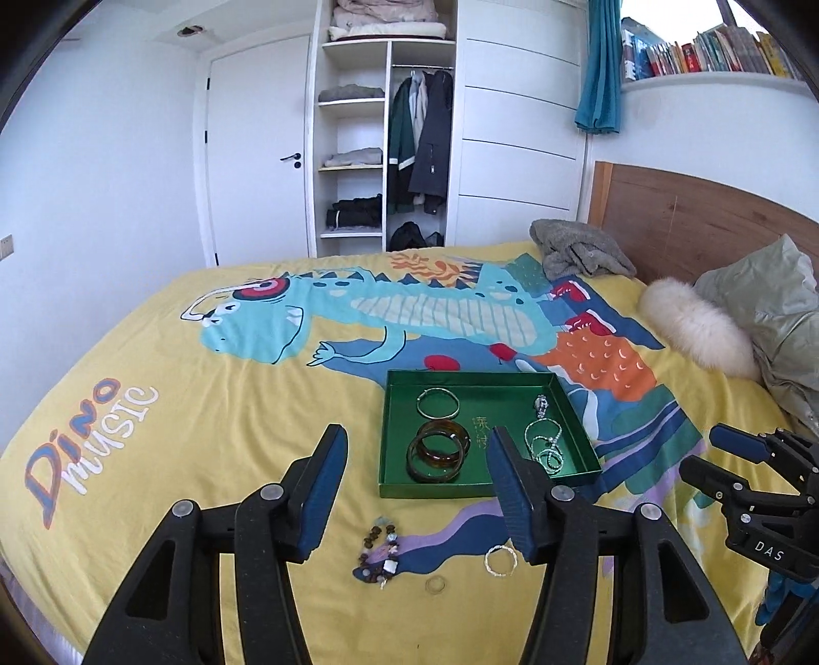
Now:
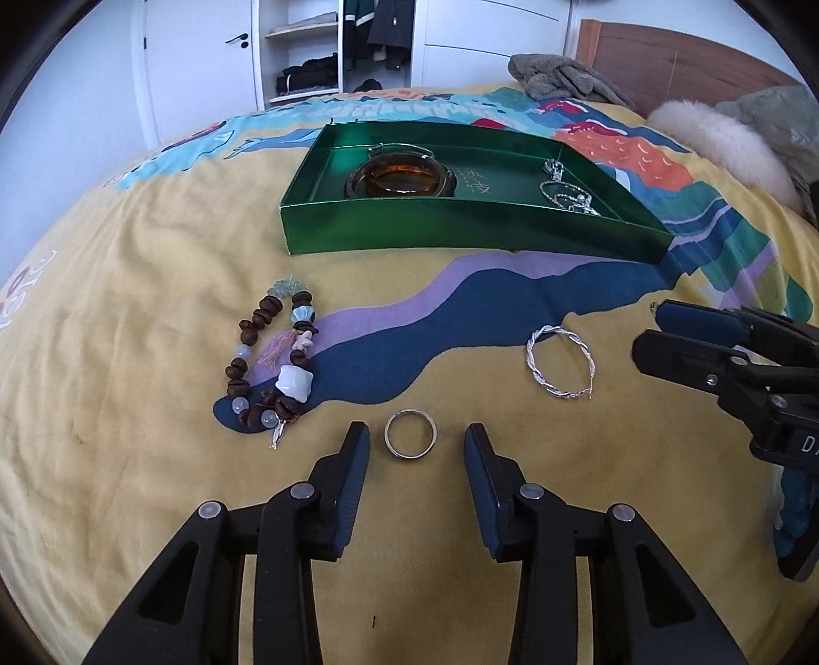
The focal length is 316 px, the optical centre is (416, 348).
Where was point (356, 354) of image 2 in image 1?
[415, 556]
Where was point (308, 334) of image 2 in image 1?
[395, 547]
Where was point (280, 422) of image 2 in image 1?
[384, 580]
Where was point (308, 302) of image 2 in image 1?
[393, 530]
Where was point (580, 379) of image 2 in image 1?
[508, 568]
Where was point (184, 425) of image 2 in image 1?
[337, 578]
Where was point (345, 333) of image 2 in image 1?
[410, 546]
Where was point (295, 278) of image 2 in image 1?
[386, 515]
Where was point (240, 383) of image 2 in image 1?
[365, 563]
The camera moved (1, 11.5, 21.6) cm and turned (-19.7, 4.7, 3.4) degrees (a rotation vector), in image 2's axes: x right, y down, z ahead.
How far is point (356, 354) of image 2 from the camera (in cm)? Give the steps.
In image 1: (415, 556)
Lens distortion: too large to triangulate
Estimated depth ≈ 13.8 cm
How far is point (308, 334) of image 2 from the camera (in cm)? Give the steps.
In image 1: (395, 547)
Lens distortion: too large to triangulate
Estimated depth ≈ 13.8 cm
